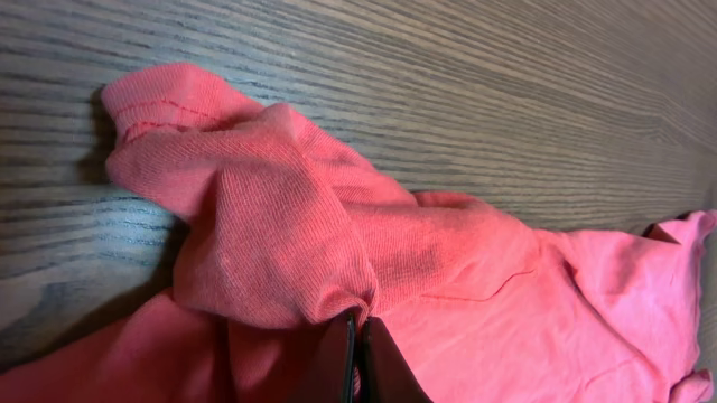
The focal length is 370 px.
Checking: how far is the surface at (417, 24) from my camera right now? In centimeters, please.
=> 16.3 centimeters
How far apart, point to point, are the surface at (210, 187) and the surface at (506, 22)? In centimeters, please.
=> 18.5 centimeters
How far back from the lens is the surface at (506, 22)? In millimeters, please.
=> 201 millimeters
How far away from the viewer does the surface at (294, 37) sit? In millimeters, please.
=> 130 millimeters
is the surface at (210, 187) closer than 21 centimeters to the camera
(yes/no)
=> Yes
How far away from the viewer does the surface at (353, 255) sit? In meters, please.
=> 0.120 meters
